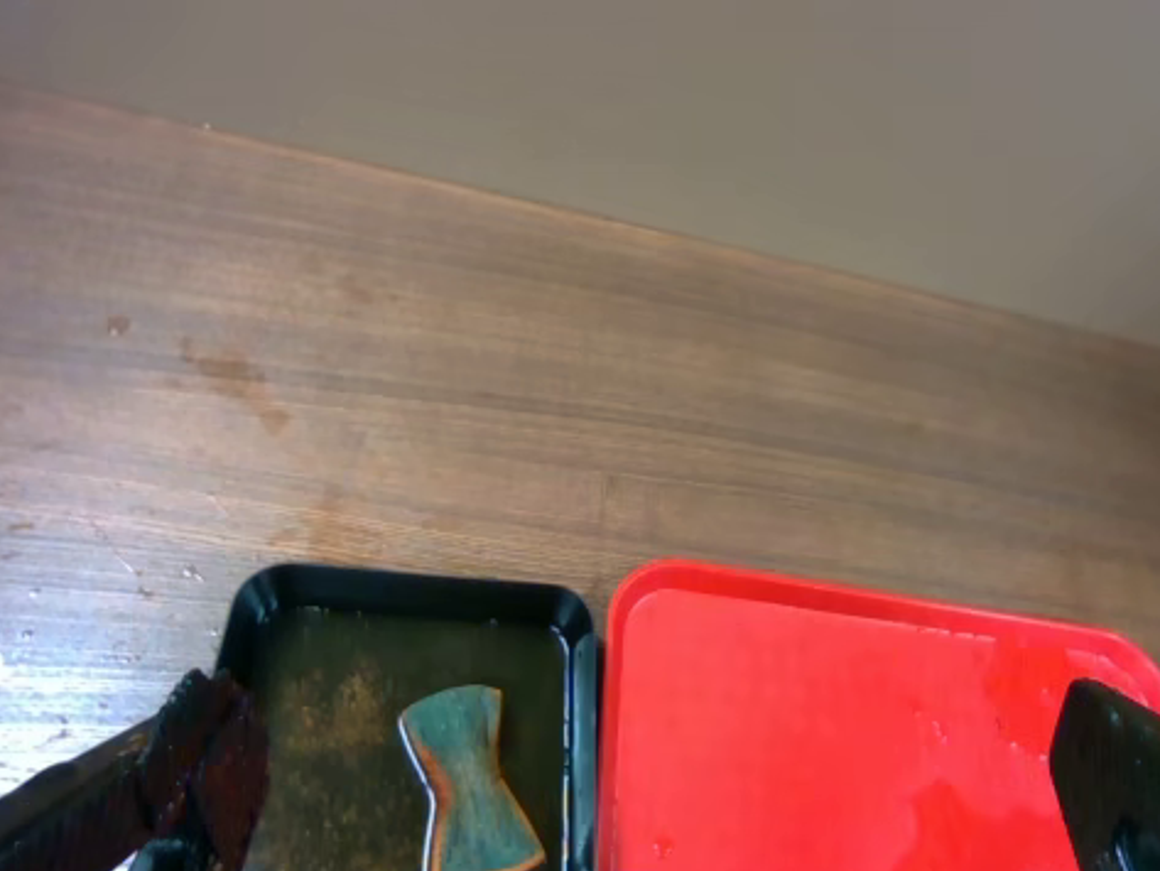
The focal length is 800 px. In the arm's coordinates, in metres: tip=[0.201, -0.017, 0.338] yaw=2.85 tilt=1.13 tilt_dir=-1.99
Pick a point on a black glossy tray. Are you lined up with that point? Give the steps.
Black glossy tray: at (349, 639)
Going straight down, the gripper lands: below the image
Gap right in the image ≈ -0.081 m
Gap up in the image ≈ 0.147 m
Image right, in the arm's axes = (cos(yaw), sin(yaw)) = (cos(2.85), sin(2.85)) = (-0.958, 0.287)
Image up, in the arm's axes = (-sin(yaw), cos(yaw)) = (-0.287, -0.958)
Move = gap right × image right + gap up × image up = -0.081 × (-0.958, 0.287) + 0.147 × (-0.287, -0.958) = (0.035, -0.164) m
Target = tip + move = (0.201, -0.017) + (0.035, -0.164) = (0.236, -0.181) m
Distance to move = √(0.035² + (-0.164)²) = 0.168 m
Lined up (within 0.02 m)? 0.168 ≥ 0.02, so no
